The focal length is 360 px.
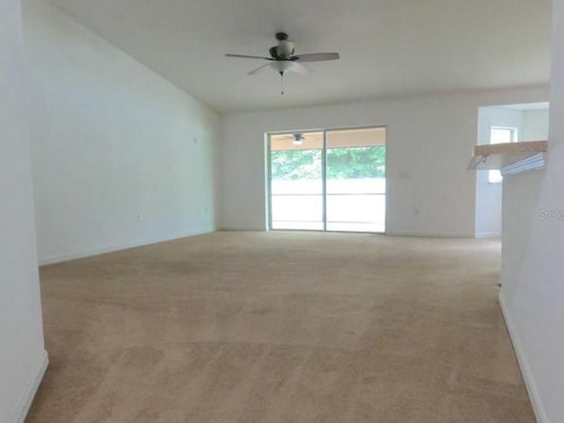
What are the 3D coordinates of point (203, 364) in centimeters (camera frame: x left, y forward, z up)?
(34, 154, -66)

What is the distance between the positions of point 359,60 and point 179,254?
3189 millimetres

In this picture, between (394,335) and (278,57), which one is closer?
(278,57)

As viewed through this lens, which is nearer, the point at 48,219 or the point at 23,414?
the point at 23,414

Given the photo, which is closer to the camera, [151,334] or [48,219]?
[151,334]

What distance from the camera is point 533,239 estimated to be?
138 cm

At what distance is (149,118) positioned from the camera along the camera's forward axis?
5.23m

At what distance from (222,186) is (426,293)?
5.41 meters

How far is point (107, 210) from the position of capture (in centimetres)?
444

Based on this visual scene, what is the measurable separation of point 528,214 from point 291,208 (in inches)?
224

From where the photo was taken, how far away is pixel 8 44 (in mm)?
1095

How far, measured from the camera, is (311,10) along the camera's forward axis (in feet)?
1.53

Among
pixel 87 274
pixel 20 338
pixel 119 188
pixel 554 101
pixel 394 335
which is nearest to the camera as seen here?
pixel 554 101

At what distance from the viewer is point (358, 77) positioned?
3.96 m

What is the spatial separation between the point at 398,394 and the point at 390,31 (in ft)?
3.98

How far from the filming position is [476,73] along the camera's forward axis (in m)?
1.31

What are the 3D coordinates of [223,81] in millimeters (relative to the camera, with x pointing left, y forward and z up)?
(604, 3677, 1337)

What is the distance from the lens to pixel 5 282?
1113 mm

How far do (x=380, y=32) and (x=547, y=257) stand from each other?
959mm

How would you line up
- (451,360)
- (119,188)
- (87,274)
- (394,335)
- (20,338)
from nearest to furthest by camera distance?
(20,338), (451,360), (394,335), (87,274), (119,188)

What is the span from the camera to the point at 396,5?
457 millimetres

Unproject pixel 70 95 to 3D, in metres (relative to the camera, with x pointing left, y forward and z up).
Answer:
(2.20, 3.76, 1.21)

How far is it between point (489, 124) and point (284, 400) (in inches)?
218
